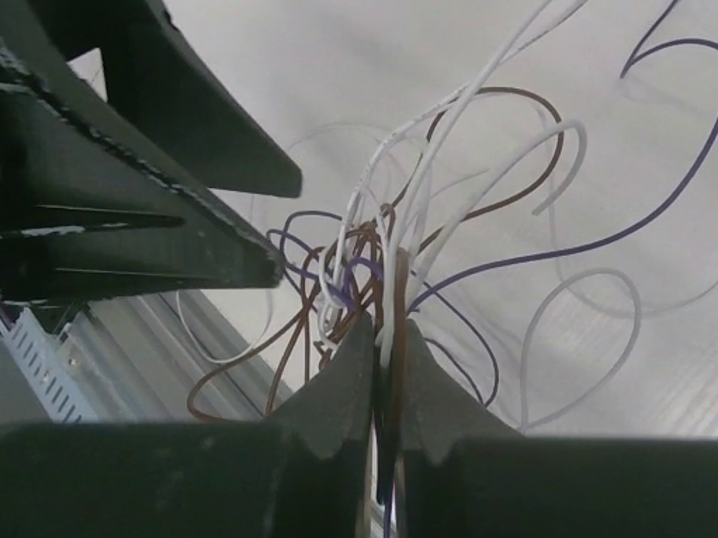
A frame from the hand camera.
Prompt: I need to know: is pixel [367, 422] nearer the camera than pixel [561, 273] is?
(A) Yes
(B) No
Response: A

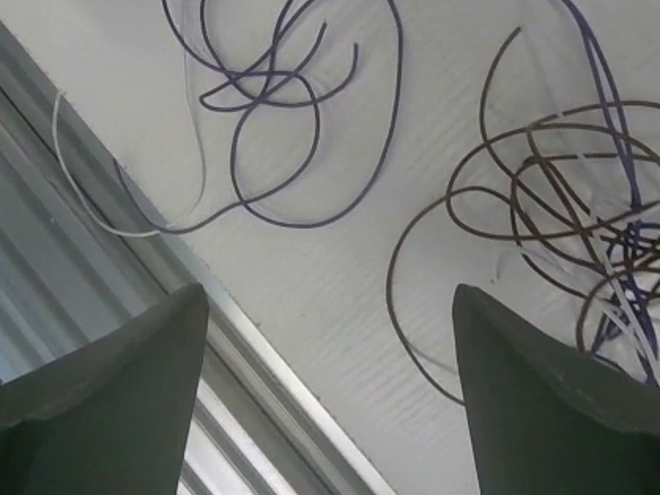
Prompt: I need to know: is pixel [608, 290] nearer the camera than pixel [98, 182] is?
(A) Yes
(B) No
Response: A

